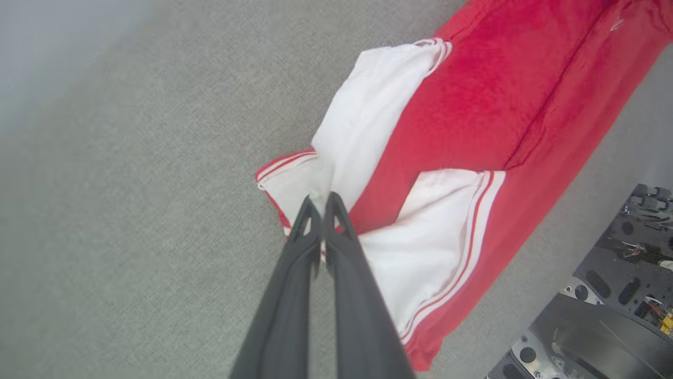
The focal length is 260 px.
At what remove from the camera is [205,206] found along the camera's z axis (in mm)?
228

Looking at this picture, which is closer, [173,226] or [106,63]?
[173,226]

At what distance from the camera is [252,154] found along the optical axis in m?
0.234

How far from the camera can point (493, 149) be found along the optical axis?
0.236 metres

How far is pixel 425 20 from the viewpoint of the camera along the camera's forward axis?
0.252 metres

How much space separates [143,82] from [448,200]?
12.47 inches

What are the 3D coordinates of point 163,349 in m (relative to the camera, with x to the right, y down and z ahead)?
(-0.150, 0.145, 0.212)

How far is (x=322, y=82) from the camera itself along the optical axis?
9.56 inches

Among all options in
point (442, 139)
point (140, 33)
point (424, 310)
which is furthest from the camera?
point (140, 33)

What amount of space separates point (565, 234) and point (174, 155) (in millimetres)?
387

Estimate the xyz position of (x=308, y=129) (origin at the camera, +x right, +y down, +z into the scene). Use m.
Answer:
(-0.026, -0.048, 0.237)

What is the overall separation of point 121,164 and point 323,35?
0.232 m

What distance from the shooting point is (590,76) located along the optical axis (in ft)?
0.793

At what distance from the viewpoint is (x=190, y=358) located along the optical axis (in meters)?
0.211

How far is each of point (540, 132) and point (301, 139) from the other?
222 millimetres

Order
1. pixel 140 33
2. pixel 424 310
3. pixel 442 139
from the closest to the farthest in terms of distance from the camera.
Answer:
1. pixel 424 310
2. pixel 442 139
3. pixel 140 33

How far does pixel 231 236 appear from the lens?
0.735 feet

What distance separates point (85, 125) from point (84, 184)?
63mm

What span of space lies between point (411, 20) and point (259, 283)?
0.289 m

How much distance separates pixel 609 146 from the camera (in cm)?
25.9

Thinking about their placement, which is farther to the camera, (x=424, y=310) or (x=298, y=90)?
(x=298, y=90)

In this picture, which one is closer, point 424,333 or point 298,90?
point 424,333

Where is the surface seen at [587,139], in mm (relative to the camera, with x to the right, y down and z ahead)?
(244, -41, 238)
